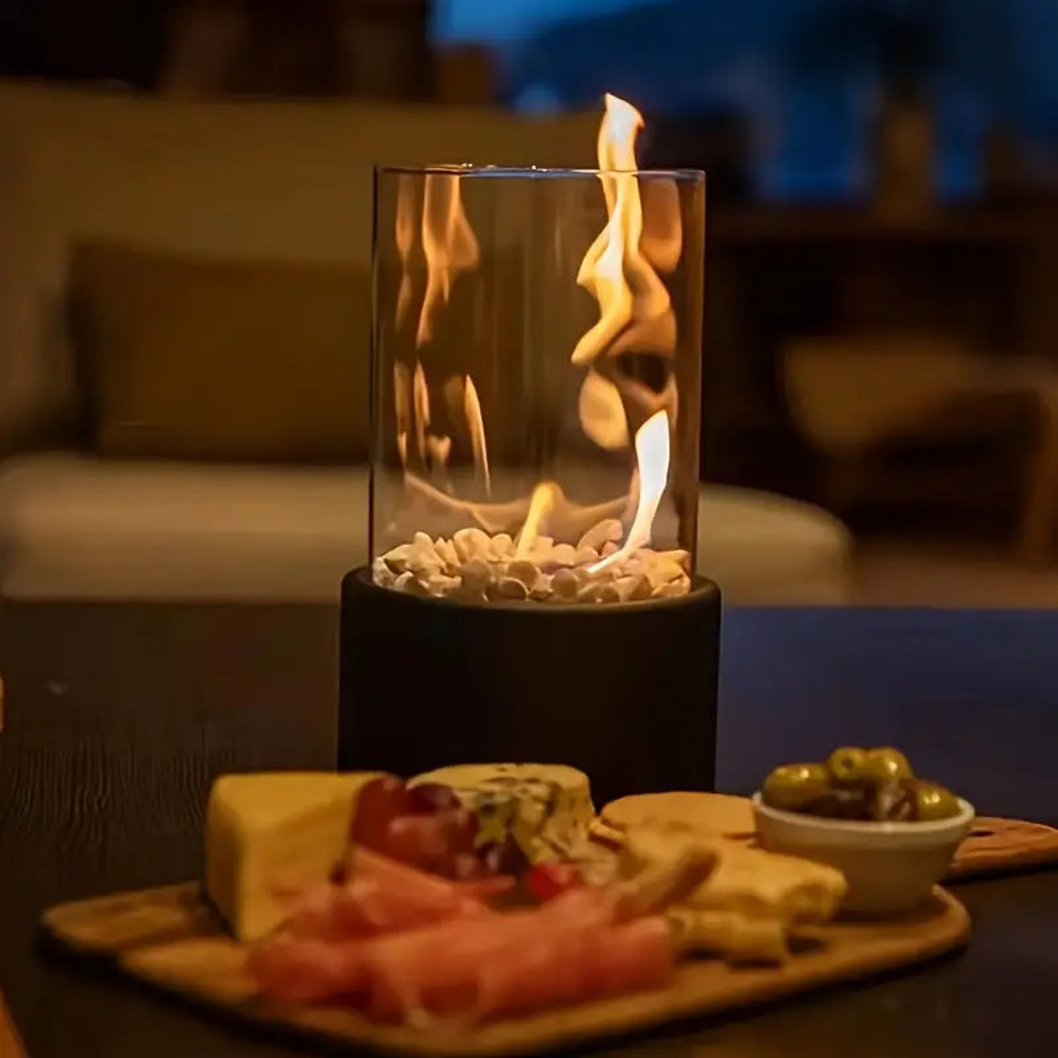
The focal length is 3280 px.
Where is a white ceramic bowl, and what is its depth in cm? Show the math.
Position in the image: (869, 853)
Endpoints: (758, 832), (948, 864)
Span in the image = sqrt((948 - 758)^2 + (864 - 832)^2) = 193 px
Actual span: about 8.3 cm
Depth = focal length * actual span / span in the image = 3280 * 8.3 / 193 = 141.1 cm
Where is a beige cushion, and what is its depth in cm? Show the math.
Position in the image: (222, 356)
Endpoints: (74, 329), (368, 380)
Span in the image = sqrt((368 - 74)^2 + (380 - 329)^2) = 298 px
Actual span: about 29.8 cm
Depth = focal length * actual span / span in the image = 3280 * 29.8 / 298 = 328.0 cm
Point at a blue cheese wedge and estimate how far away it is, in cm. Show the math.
Position in the image: (523, 804)
Endpoints: (417, 775), (589, 824)
Span in the image = sqrt((589 - 417)^2 + (824 - 775)^2) = 179 px
Actual span: about 7.8 cm
Depth = focal length * actual span / span in the image = 3280 * 7.8 / 179 = 142.9 cm
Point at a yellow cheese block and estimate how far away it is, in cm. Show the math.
Position in the image: (274, 840)
Endpoints: (218, 909), (331, 773)
Span in the image = sqrt((331 - 218)^2 + (909 - 773)^2) = 177 px
Actual span: about 7.5 cm
Depth = focal length * actual span / span in the image = 3280 * 7.5 / 177 = 139.0 cm
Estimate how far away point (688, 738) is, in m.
1.577
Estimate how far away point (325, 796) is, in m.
1.398
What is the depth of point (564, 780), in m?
1.441
